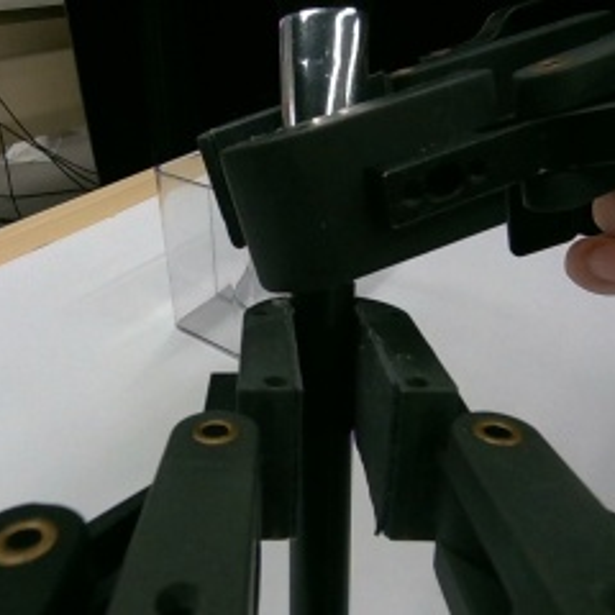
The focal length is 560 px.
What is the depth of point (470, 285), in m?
0.38
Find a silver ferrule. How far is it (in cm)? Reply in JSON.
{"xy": [319, 52], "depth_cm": 7.7}
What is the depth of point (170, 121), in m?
1.36
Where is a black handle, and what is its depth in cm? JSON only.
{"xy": [324, 449], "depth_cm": 9.1}
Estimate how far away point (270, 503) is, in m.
0.07
